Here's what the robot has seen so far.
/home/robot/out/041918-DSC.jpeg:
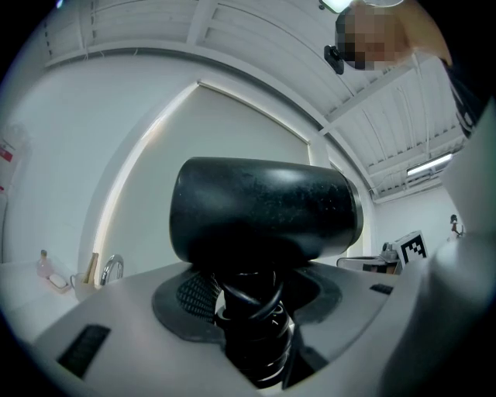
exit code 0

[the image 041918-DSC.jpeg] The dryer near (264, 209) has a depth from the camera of 7 centimeters.
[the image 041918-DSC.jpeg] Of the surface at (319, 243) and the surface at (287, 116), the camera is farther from the surface at (287, 116).
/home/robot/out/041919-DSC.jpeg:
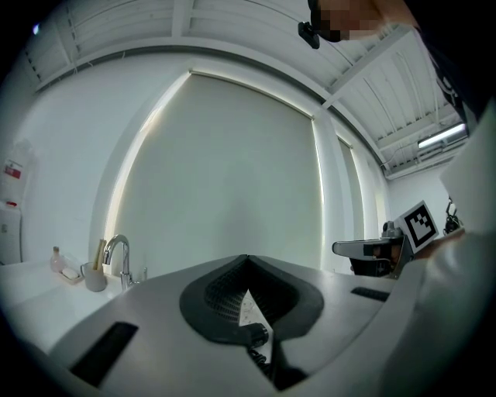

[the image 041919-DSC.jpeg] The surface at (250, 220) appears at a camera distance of 72 centimeters.
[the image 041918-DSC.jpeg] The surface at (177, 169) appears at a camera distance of 65 centimeters.
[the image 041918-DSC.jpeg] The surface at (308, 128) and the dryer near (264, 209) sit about 174 centimeters from each other.
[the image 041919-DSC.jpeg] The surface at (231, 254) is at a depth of 64 centimeters.
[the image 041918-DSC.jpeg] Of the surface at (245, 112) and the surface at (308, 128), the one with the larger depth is the surface at (308, 128).
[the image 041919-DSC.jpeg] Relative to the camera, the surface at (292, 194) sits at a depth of 89 centimeters.
